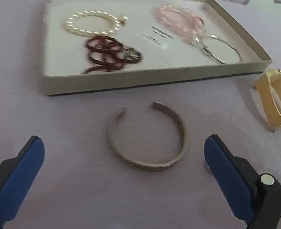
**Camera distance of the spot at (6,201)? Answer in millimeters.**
64 mm.

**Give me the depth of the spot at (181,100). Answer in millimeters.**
204 mm.

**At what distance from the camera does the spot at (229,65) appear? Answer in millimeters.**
214 mm.

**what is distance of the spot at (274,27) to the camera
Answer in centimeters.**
40.7 cm.

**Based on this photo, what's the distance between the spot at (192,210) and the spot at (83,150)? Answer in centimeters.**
9.8 cm.

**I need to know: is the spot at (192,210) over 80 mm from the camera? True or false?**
True.

